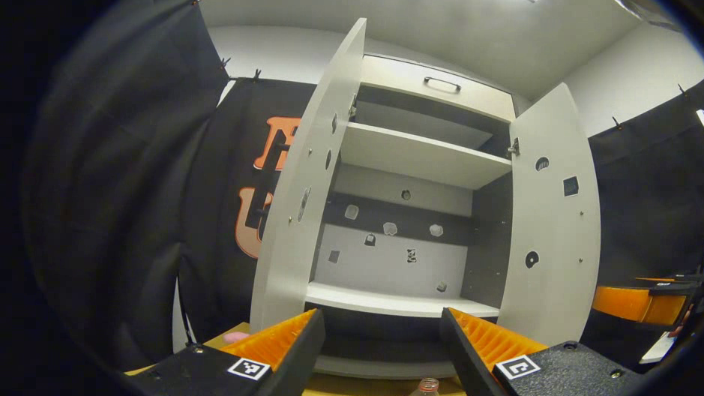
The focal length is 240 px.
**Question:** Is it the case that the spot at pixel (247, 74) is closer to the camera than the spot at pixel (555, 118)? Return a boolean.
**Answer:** False

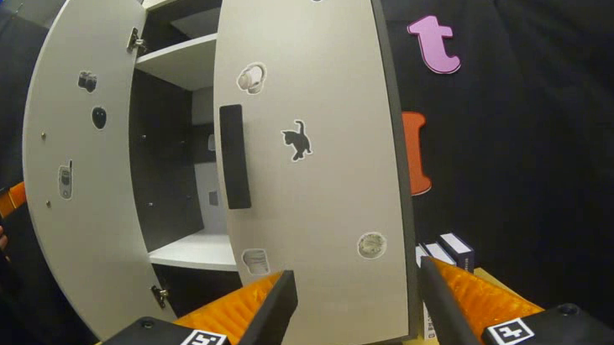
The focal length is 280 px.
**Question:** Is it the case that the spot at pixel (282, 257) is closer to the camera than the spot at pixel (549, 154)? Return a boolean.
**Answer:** True

